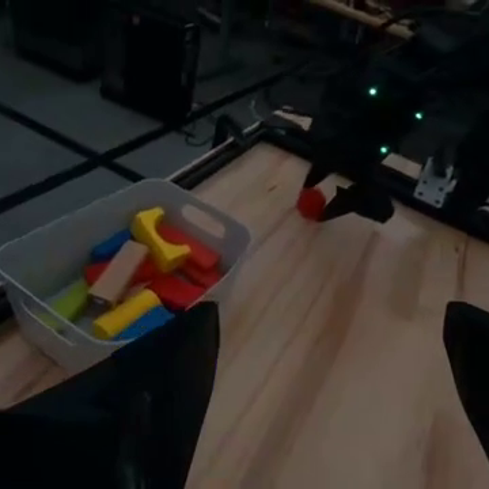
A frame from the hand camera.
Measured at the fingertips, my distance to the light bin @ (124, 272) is 14 inches.
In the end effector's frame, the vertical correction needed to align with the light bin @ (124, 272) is 4 inches down.
